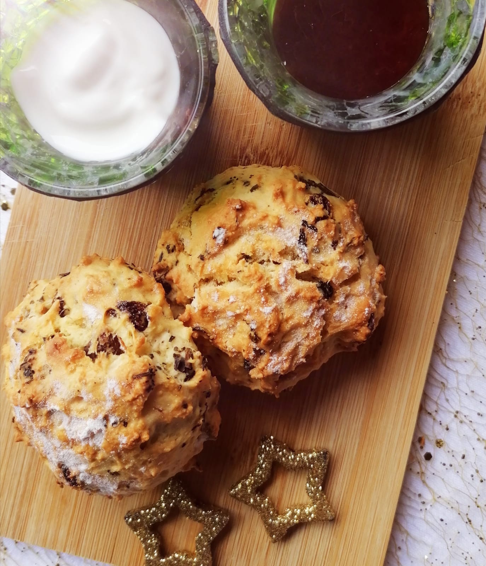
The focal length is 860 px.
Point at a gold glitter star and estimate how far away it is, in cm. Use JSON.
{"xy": [289, 463], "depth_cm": 26.4}
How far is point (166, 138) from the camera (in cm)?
23.2
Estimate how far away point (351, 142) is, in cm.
26.6
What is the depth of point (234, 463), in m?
0.269
